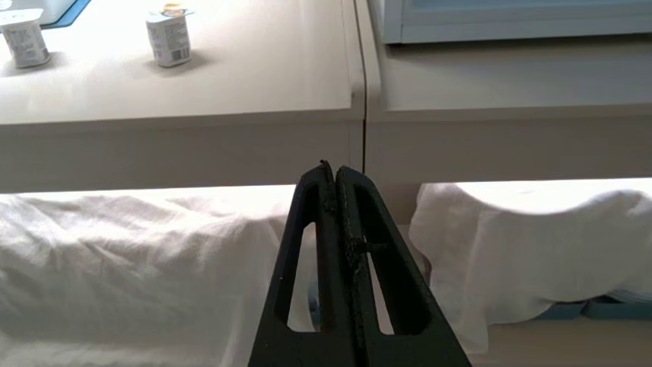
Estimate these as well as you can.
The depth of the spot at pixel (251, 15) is 755 mm.
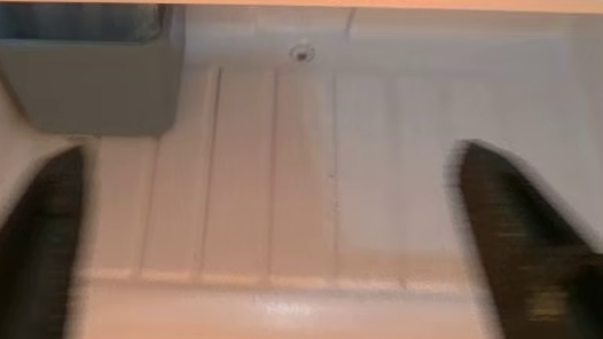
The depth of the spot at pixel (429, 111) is 407 mm.
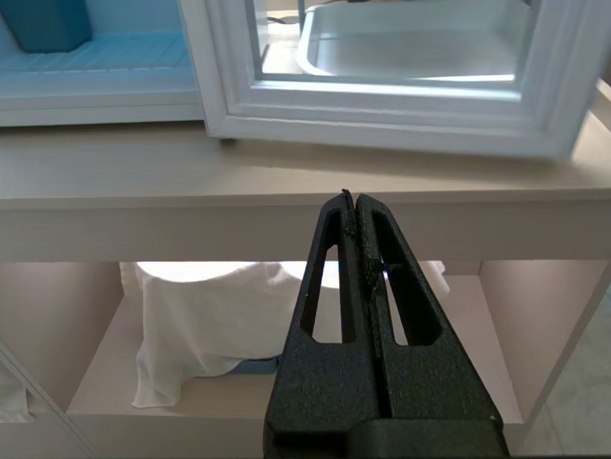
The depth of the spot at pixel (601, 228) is 459 mm.
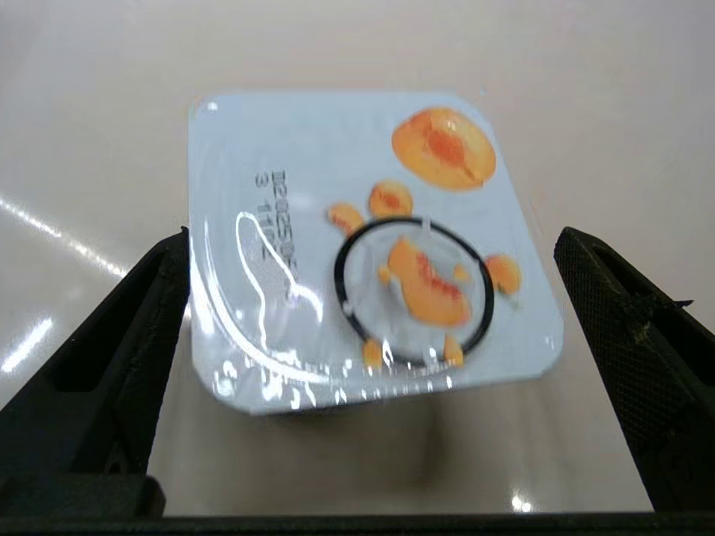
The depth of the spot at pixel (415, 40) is 221 mm.
